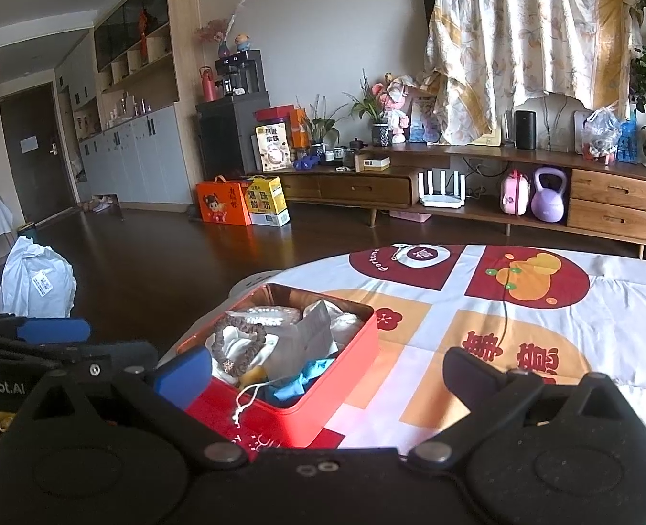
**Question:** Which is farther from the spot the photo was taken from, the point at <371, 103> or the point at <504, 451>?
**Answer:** The point at <371, 103>.

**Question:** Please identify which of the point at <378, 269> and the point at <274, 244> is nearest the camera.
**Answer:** The point at <378, 269>.

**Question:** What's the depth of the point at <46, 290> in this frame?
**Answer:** ~0.68 m.

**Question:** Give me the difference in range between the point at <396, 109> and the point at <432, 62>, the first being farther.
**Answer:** ~0.31 m.

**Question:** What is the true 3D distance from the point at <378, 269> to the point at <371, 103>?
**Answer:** ~1.65 m.

